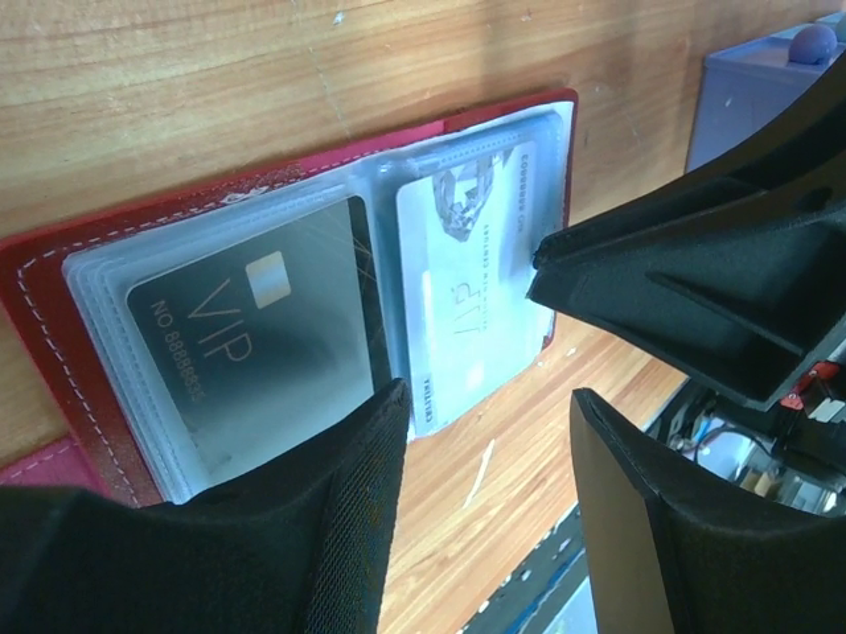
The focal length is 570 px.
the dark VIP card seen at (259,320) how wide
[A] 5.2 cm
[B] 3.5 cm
A
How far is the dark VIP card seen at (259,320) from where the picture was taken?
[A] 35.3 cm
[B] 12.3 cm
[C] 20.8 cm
B
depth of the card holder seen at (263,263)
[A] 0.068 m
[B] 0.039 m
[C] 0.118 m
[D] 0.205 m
C
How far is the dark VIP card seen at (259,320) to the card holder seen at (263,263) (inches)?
0.5 in.
